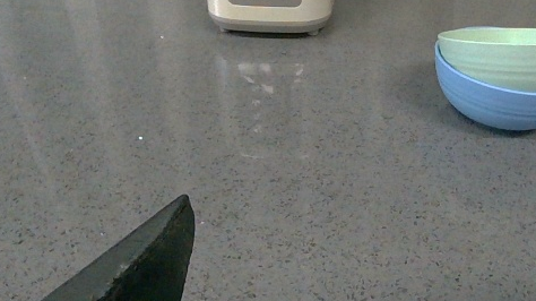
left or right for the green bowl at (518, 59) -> right
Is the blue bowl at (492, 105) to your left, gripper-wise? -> No.
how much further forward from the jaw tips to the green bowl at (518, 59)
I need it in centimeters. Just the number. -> 24.1
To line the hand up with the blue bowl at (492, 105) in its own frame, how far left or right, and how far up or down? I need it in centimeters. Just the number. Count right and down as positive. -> [11.7, 10.3]
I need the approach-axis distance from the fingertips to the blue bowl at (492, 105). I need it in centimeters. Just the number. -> 24.0
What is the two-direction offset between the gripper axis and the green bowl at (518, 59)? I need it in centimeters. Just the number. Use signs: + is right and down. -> [13.1, 6.4]
